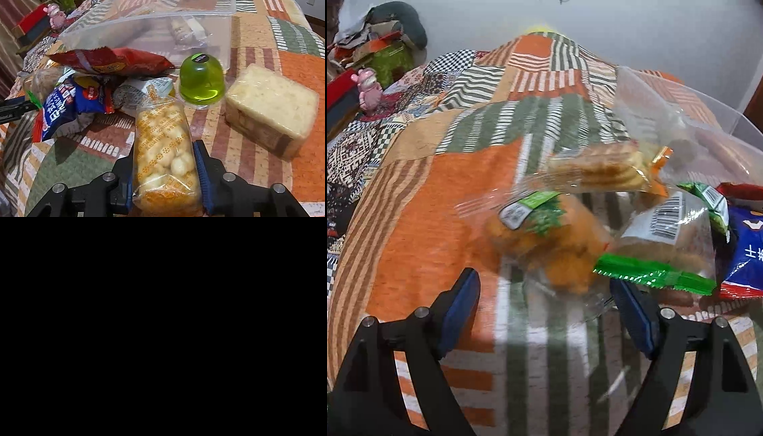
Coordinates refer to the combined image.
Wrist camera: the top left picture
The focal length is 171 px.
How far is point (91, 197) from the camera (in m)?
0.063
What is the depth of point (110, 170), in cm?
13.3
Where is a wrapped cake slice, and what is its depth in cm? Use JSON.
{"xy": [272, 106], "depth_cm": 10.7}
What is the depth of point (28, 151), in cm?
18.7
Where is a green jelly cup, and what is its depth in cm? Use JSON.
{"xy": [202, 81], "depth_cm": 15.4}
